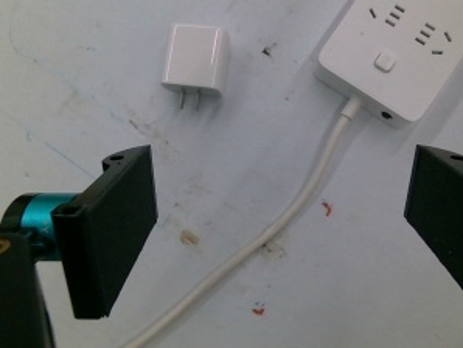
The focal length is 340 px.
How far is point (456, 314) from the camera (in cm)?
24.7
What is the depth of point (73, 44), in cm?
28.9
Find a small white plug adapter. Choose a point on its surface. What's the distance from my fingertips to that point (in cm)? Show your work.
Where the fingertips would meet: at (281, 167), depth ≈ 11.2 cm
Small white plug adapter: at (198, 44), depth ≈ 25.8 cm
Forward = object depth - fingertip depth = 25.8 - 11.2 = 14.6 cm
Right of the fingertips ≈ -5.1 cm
Down from the fingertips ≈ -9.2 cm
Straight-line distance = √(forward² + right² + down²) = √(14.6² + (-5.1)² + (-9.2)²) = 18.0 cm
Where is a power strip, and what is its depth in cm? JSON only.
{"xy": [417, 16], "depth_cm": 24.1}
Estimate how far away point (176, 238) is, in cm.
26.8
